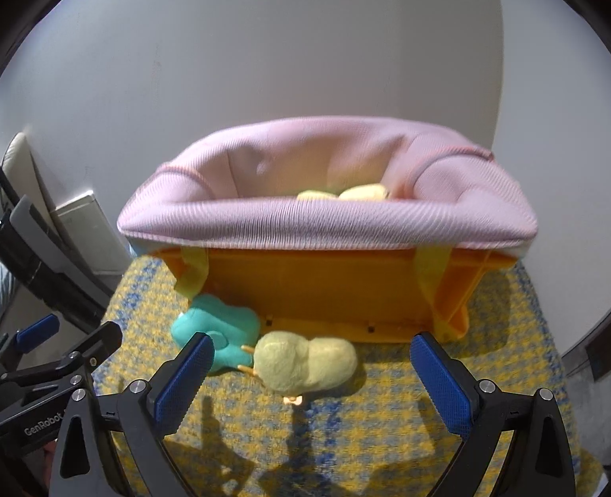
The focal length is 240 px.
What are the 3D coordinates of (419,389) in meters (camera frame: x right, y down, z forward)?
(0.096, 0.118, 0.166)

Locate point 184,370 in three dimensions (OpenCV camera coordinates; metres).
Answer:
(-0.045, 0.044, 0.074)

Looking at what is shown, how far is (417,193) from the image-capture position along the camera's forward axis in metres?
0.188

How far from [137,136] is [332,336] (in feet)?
1.646

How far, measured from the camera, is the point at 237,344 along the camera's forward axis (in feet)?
0.610

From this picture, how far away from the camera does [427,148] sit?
188 millimetres

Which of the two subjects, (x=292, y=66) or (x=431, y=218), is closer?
(x=431, y=218)

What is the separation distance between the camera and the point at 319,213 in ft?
0.378

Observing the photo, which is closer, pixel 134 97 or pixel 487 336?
pixel 487 336

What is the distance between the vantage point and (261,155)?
25.0 cm

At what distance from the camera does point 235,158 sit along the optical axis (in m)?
0.240

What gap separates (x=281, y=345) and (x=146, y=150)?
0.470 meters

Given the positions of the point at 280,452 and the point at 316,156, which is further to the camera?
the point at 316,156

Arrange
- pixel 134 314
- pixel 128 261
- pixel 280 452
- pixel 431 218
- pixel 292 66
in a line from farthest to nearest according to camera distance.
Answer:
pixel 128 261 > pixel 292 66 > pixel 134 314 > pixel 280 452 > pixel 431 218

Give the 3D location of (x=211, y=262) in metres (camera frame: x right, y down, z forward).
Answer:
(-0.068, 0.010, 0.169)

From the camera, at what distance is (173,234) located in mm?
130

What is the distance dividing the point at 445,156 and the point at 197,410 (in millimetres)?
304

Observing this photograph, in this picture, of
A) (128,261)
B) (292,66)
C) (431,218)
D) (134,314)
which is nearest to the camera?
(431,218)

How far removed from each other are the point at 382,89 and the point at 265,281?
33.3 cm

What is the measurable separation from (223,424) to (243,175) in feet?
0.803

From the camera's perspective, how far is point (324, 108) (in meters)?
0.333

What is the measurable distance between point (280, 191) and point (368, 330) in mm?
179

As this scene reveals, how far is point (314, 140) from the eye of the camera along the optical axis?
0.253m
